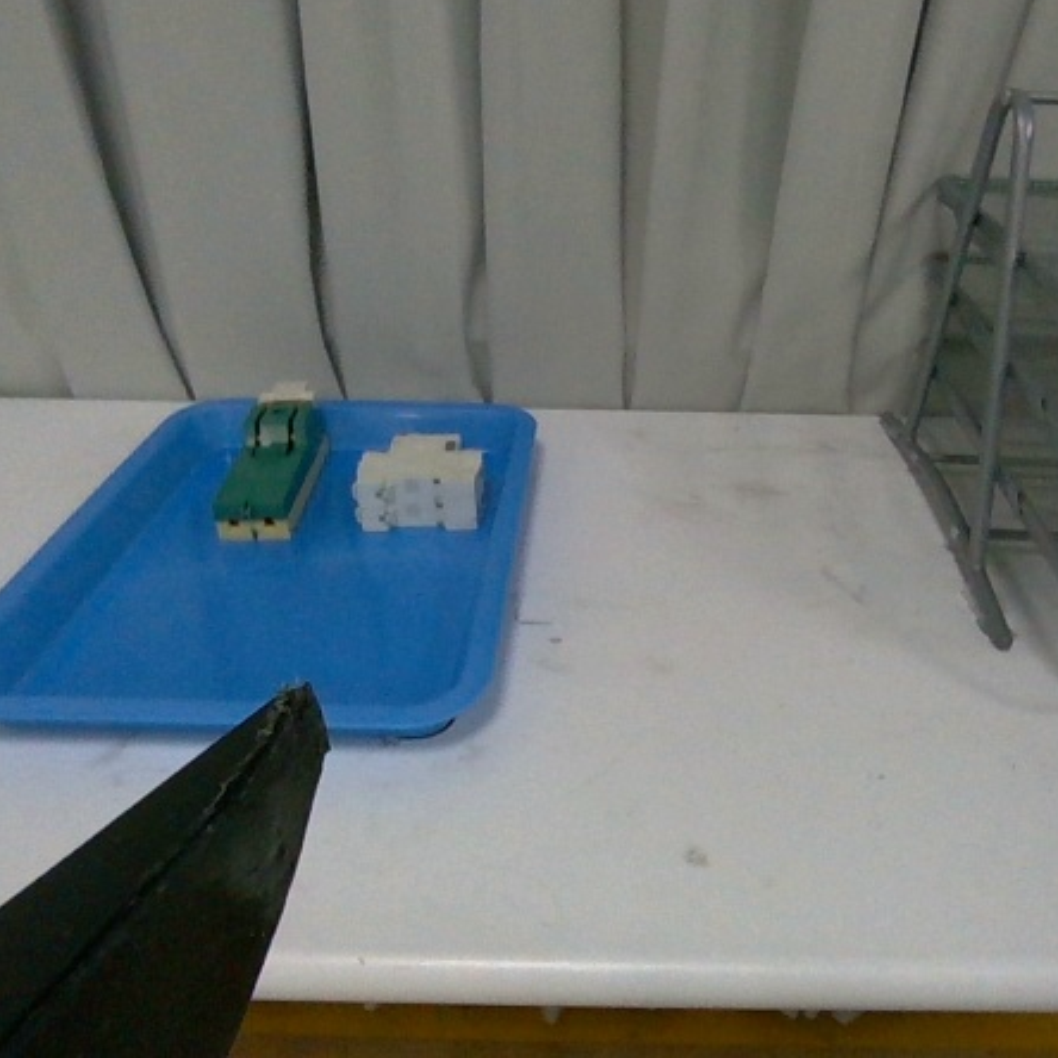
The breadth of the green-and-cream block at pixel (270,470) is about 53mm.
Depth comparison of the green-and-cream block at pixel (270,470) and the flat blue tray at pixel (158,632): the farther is the green-and-cream block.
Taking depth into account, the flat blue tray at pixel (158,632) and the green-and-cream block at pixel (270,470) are 134mm apart.
